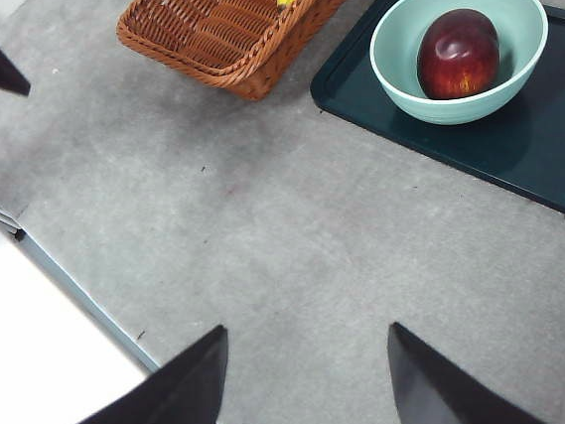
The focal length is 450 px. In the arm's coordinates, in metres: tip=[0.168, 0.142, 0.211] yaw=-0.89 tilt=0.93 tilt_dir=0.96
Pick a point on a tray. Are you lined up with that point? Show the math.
Tray: at (556, 163)
Going straight down, the gripper lands at: (409, 420)
Error right in the image ~ 0.120 m
Error up in the image ~ 0.163 m
Image right, in the arm's axes = (cos(yaw), sin(yaw)) = (cos(-0.89), sin(-0.89)) = (0.629, -0.777)
Image up, in the arm's axes = (-sin(yaw), cos(yaw)) = (0.777, 0.629)
Move = error right * image right + error up * image up = 0.120 * (0.629, -0.777) + 0.163 * (0.777, 0.629) = (0.202, 0.009) m
Target = tip + move = (0.168, 0.142) + (0.202, 0.009) = (0.370, 0.151) m
Distance to move = sqrt(0.202**2 + 0.009**2) = 0.202 m
Lined up (within 0.02 m)? 0.202 >= 0.02, so no
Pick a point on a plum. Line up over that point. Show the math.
Plum: at (459, 54)
Going straight down, the gripper lands at: (409, 420)
Error right in the image ~ 0.068 m
Error up in the image ~ 0.230 m
Image right, in the arm's axes = (cos(yaw), sin(yaw)) = (cos(-0.89), sin(-0.89)) = (0.629, -0.777)
Image up, in the arm's axes = (-sin(yaw), cos(yaw)) = (0.777, 0.629)
Move = error right * image right + error up * image up = 0.068 * (0.629, -0.777) + 0.230 * (0.777, 0.629) = (0.221, 0.092) m
Target = tip + move = (0.168, 0.142) + (0.221, 0.092) = (0.389, 0.234) m
Distance to move = sqrt(0.221**2 + 0.092**2) = 0.239 m
Lined up before the move (within 0.02 m)? 0.239 >= 0.02, so no
